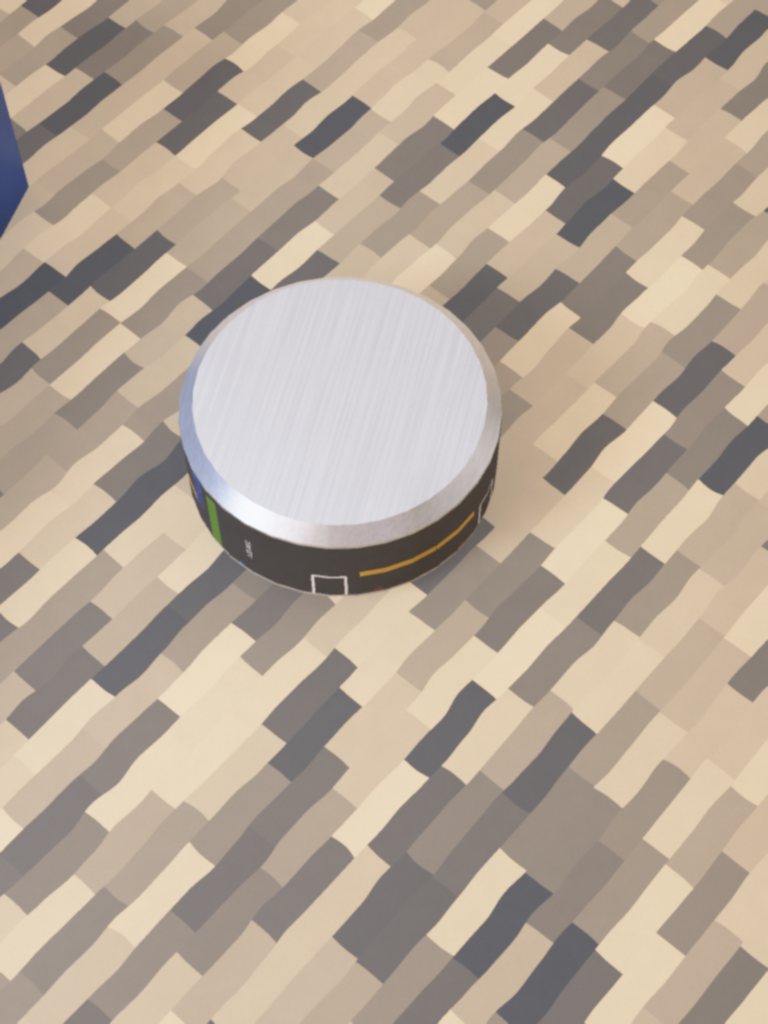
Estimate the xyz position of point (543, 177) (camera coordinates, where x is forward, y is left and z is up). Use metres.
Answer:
(0.536, -0.049, 0.103)

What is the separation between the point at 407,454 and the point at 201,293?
105mm

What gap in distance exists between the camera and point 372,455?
444 millimetres

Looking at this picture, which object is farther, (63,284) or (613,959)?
(63,284)

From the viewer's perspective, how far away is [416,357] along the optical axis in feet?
1.506

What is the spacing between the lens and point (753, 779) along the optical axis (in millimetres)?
437

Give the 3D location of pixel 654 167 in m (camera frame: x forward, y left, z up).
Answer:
(0.538, -0.084, 0.107)

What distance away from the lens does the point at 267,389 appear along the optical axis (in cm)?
45.4

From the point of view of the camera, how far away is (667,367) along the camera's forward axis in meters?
0.500

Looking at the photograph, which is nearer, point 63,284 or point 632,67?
point 63,284

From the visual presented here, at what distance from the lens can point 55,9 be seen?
573mm

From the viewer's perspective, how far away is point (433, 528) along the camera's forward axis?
0.442 meters

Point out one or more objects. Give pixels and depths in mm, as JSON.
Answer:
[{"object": "can", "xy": [341, 435], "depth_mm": 447}]

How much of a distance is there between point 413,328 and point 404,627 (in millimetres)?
80

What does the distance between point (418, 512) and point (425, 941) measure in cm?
10.5

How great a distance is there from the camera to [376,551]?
17.29 inches

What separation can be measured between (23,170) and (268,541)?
162 mm

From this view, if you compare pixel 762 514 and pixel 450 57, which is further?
pixel 450 57
